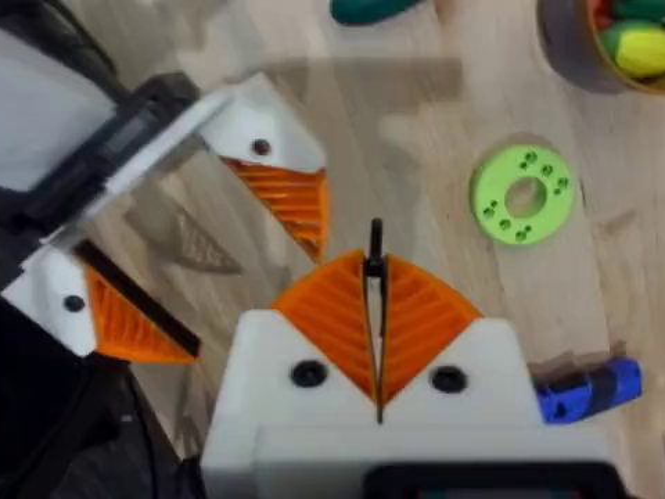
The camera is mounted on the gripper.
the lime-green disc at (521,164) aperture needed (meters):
0.089
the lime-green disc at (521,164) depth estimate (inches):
17.0
